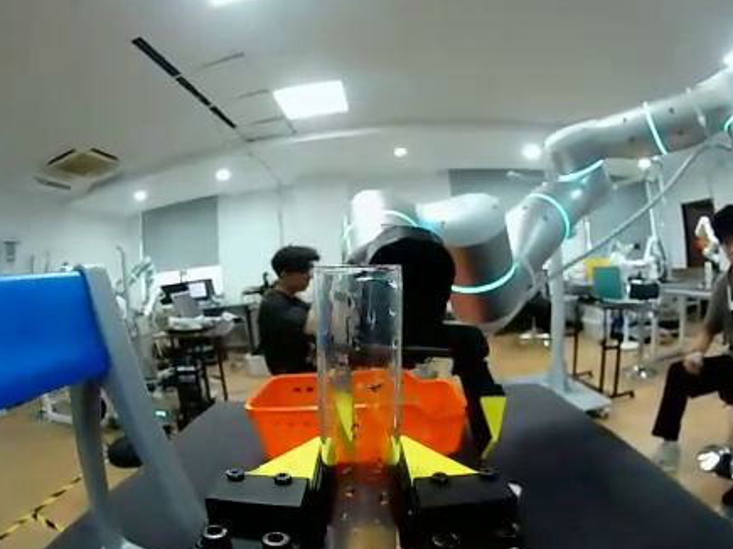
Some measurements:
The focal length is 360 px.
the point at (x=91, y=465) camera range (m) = 0.19
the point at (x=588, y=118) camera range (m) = 3.27
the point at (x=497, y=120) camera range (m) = 3.66
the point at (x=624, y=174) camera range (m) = 4.92
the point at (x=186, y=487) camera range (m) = 0.19
